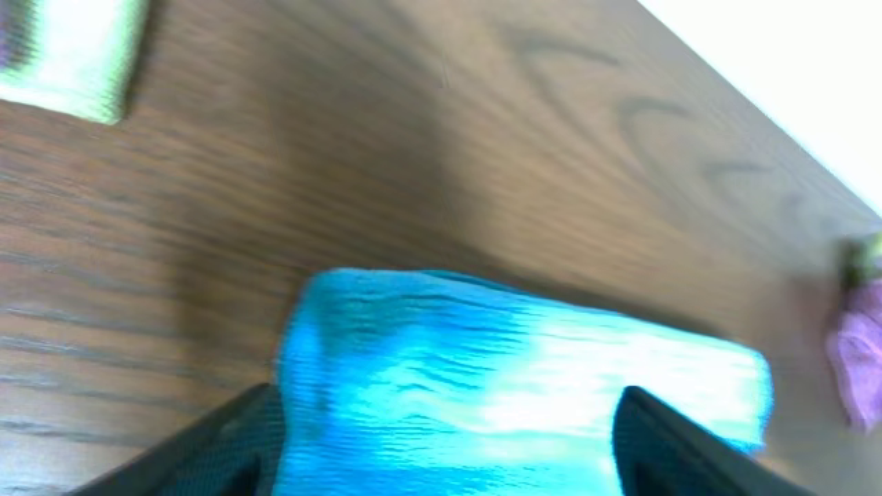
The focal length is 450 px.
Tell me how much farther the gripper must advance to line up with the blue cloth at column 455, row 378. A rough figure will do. 5 centimeters.
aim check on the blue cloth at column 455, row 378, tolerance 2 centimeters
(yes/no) No.
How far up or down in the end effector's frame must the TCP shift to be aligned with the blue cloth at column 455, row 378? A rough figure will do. Down: 4 centimeters.
